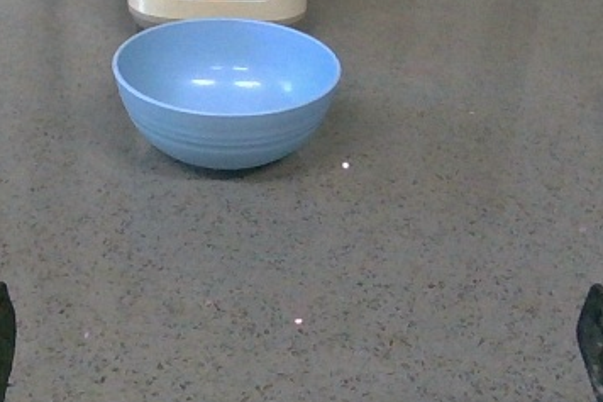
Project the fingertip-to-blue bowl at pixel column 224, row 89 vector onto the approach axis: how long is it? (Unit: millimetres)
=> 354
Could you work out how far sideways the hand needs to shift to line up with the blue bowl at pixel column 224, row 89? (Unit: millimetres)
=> left 10
